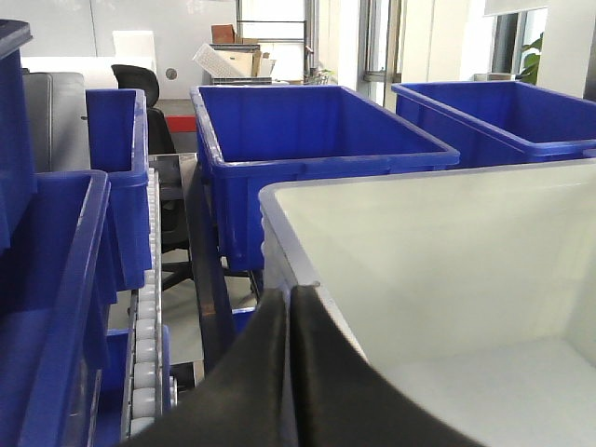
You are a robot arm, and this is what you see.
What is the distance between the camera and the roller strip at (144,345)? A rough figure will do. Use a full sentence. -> The distance between the lens and the roller strip at (144,345) is 53 cm.
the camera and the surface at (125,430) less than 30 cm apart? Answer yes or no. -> No.
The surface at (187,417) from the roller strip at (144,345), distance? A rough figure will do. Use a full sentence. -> In the real scene, the surface at (187,417) and the roller strip at (144,345) are separated by 51 cm, point to point.
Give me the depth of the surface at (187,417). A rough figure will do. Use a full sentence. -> Looking through the camera, the surface at (187,417) is about 7 cm away.
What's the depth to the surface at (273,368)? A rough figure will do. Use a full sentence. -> From the viewpoint of this photo, the surface at (273,368) is 8 cm away.
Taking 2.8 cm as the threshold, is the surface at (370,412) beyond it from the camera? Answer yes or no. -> Yes.
